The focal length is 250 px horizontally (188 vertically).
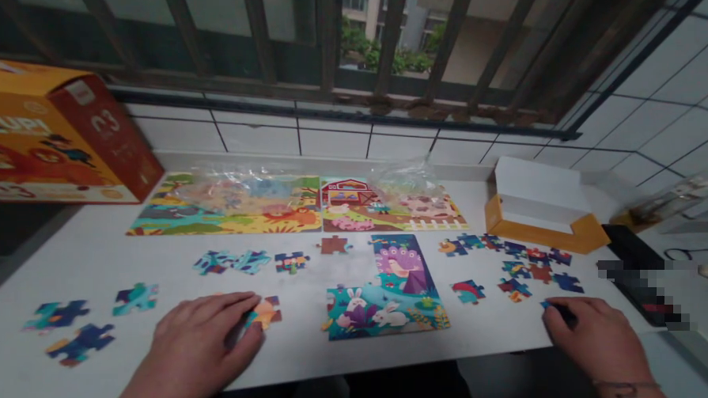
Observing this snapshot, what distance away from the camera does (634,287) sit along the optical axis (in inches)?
15.24

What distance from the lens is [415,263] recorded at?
420 mm

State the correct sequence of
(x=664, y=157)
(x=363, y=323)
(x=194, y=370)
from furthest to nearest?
(x=664, y=157), (x=363, y=323), (x=194, y=370)

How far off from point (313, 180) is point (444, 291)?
42.6 centimetres

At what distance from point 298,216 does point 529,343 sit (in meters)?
0.468

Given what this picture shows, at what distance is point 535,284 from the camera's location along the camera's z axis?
39.4 cm

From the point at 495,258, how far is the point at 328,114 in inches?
19.30

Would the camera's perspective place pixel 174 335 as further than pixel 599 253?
No

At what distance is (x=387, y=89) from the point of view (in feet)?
1.776

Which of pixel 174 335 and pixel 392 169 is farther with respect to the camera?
pixel 392 169

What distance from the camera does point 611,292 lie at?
38.6cm

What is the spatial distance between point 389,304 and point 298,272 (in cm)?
15.6

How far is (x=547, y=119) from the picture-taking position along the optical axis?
0.579 m

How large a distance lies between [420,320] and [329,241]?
0.229 m

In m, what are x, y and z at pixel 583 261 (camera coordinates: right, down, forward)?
(0.466, 0.164, 0.450)

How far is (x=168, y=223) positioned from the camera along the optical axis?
461mm

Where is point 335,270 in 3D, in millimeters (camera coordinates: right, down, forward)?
(-30, 154, 397)

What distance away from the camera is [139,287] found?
0.349 meters

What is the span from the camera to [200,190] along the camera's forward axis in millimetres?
521

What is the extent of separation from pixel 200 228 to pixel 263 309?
0.228 m

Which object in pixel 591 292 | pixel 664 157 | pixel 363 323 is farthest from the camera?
pixel 664 157

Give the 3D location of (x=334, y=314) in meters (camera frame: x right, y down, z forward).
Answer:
(-0.029, 0.215, 0.328)

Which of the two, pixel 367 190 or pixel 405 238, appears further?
pixel 367 190
